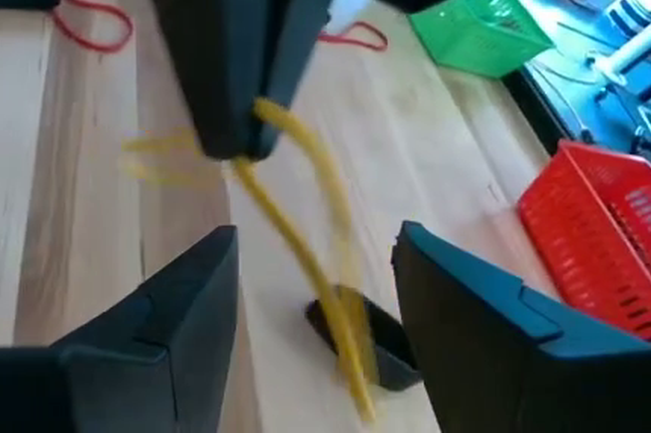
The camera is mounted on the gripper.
> From the gripper's fingertips, is the red basket near 641,271 farther than 20 inches away in a straight line?
No
> Taking the green basket near 480,32 as the reference point, is the red basket near 641,271 to the right or to the left in the picture?
Right
> Along the camera's depth axis, is the red basket near 641,271 farther or closer than the green basket near 480,32?
Closer
> Which direction in the image, down or up, should the green basket near 480,32 be moved toward the red basket near 641,271?
Down
